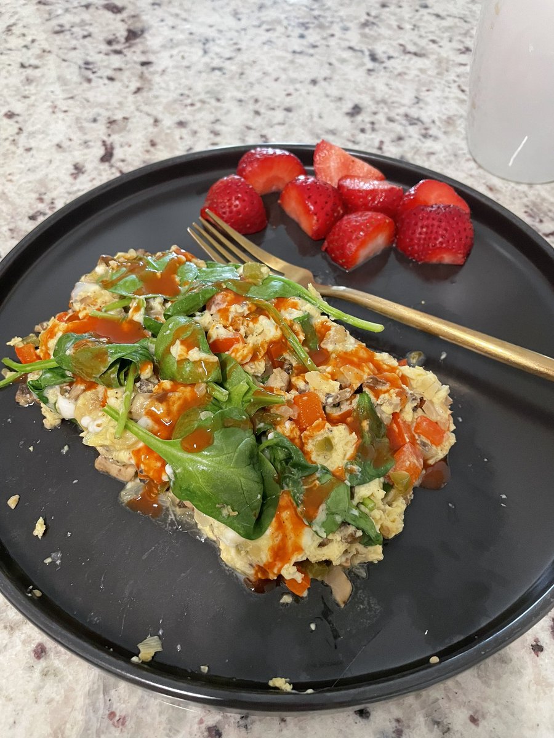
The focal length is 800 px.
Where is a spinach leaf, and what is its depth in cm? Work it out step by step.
Position in the image: (219, 472)
Opposite edges: (107, 406), (272, 515)
Apparent span = sqrt((272 - 107)^2 + (515 - 406)^2) = 198 px
Actual span ≈ 6.9 cm
Distance = focal length * actual span / apparent span = 800 * 6.9 / 198 = 27.9 cm
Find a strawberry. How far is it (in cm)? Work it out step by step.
Position in the image: (436, 234)
Opposite edges: (397, 233), (473, 236)
Apparent span = sqrt((473 - 397)^2 + (236 - 233)^2) = 76 px
Actual span ≈ 3.5 cm
Distance = focal length * actual span / apparent span = 800 * 3.5 / 76 = 36.8 cm
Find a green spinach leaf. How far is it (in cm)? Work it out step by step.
Position in the image: (99, 357)
Opposite edges: (52, 353), (151, 361)
Apparent span = sqrt((151 - 52)^2 + (361 - 353)^2) = 99 px
Actual span ≈ 3.7 cm
Distance = focal length * actual span / apparent span = 800 * 3.7 / 99 = 29.9 cm
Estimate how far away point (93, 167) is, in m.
0.451
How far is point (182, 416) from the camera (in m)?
0.289
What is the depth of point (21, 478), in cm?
31.4
